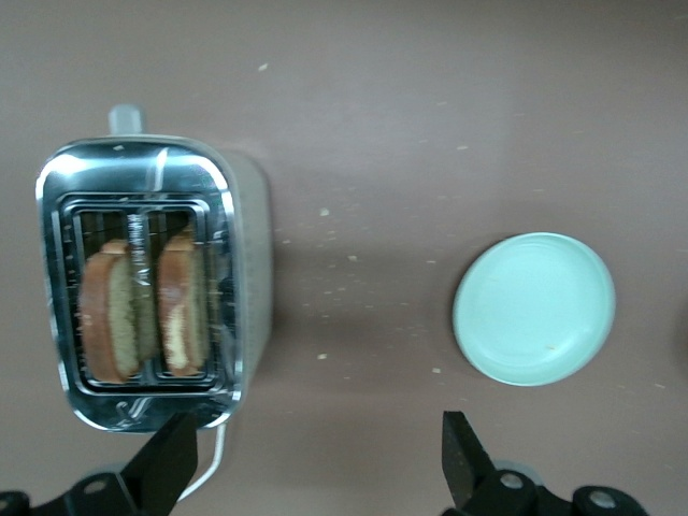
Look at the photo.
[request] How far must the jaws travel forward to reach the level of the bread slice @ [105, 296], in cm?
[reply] 12.8 cm
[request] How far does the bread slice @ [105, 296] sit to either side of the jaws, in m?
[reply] 0.159 m left
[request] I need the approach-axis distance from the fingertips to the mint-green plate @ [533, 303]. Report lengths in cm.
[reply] 36.7 cm
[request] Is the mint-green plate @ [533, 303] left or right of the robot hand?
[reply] Right
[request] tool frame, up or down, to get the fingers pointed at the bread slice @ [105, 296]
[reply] Up
